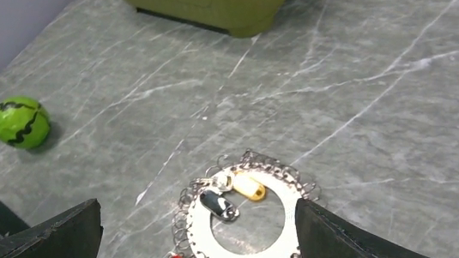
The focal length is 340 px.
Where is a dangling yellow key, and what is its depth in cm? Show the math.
Pixel: (245, 184)
Edge pixels: (234, 177), (263, 197)
Span in the image = √((263 - 234)² + (197 - 177)²) = 35 px
Real span ≈ 4.2 cm
Distance from the camera = focal length · real span / span in the image = 340 · 4.2 / 35 = 40.8 cm
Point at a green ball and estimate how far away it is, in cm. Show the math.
Pixel: (20, 120)
Edge pixels: (20, 96), (20, 147)
Span in the image = 147 - 96 = 51 px
Real span ≈ 7.8 cm
Distance from the camera = focal length · real span / span in the image = 340 · 7.8 / 51 = 52.0 cm
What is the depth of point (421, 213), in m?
0.33
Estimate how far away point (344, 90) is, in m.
0.43
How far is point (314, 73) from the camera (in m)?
0.46
